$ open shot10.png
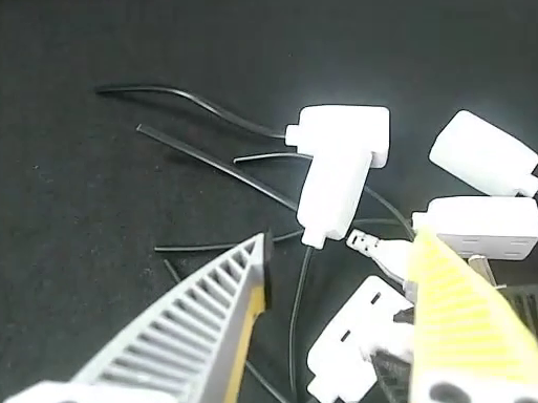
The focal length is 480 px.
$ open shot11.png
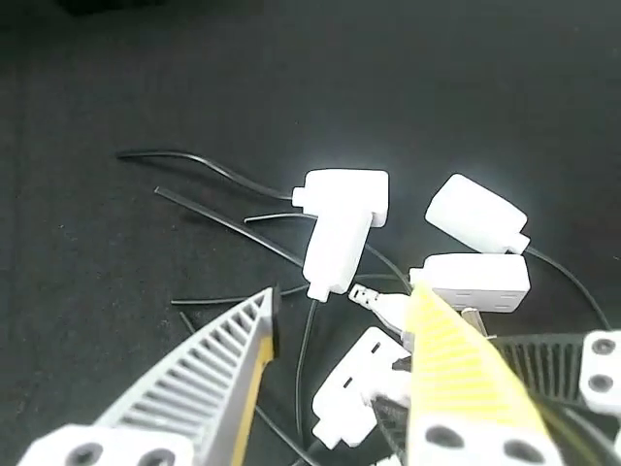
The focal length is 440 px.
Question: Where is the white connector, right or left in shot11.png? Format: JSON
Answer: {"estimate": "right"}

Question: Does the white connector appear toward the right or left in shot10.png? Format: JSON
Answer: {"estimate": "right"}

